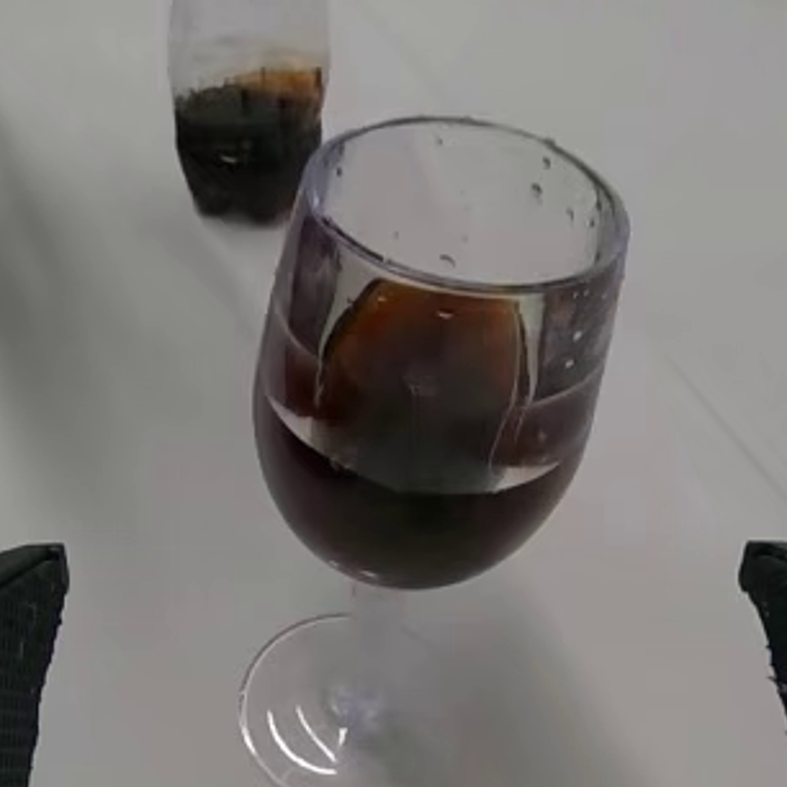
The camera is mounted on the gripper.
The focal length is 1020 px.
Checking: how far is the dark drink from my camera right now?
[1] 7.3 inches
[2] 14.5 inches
1

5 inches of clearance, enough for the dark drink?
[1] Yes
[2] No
1

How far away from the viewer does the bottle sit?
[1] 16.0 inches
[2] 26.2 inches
1

